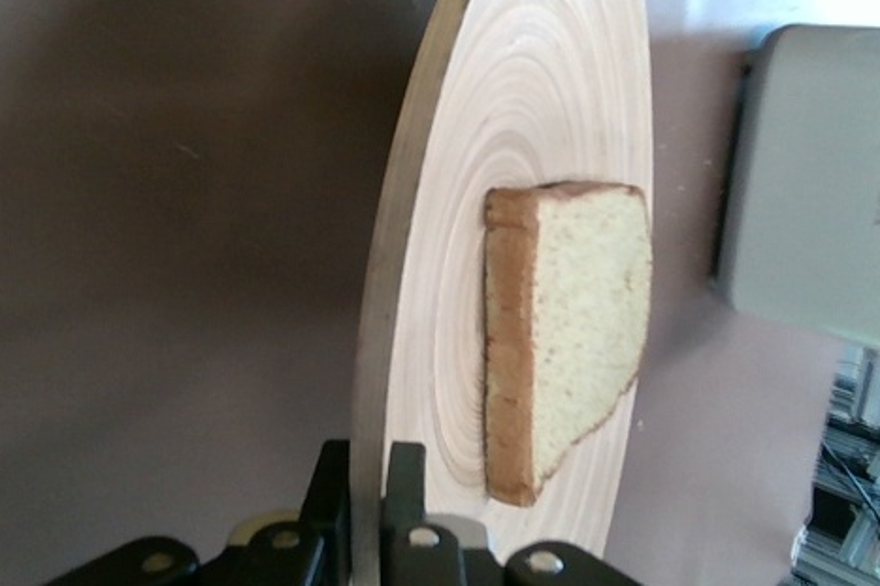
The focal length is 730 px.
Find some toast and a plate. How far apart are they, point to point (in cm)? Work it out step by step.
Toast: pixel (571, 334), depth ≈ 27.1 cm
Plate: pixel (562, 57), depth ≈ 25.7 cm
Offset in the image plane ≈ 10.0 cm
Depth offset = 27.1 - 25.7 = 1.4 cm
Straight-line distance = √(offset in the image plane² + depth offset²) = √(10.0² + 1.4²) = 10.1 cm
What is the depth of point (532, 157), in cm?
25.8
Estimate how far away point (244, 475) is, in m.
0.285
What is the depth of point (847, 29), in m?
0.542
